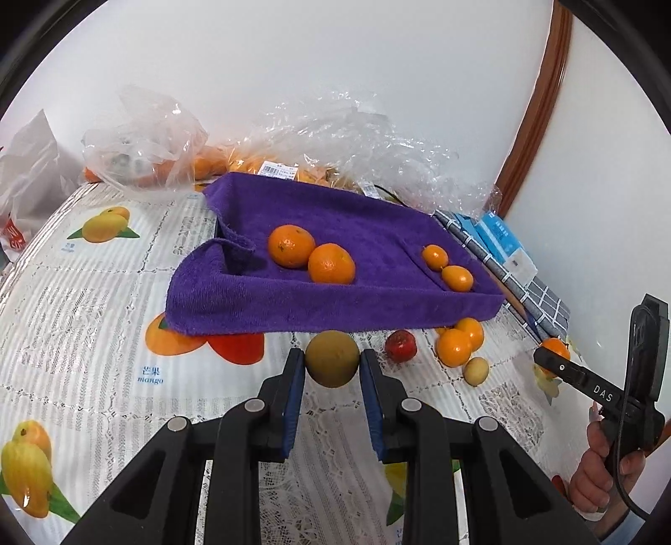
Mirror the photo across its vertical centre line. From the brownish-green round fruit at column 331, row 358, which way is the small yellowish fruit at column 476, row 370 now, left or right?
Left.

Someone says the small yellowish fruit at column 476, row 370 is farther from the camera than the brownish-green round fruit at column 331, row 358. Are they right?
Yes.

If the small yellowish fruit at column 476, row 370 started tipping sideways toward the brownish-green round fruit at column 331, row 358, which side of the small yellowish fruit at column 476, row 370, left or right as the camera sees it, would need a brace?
Left.

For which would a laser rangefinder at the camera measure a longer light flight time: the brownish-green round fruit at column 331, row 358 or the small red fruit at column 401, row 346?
The small red fruit.

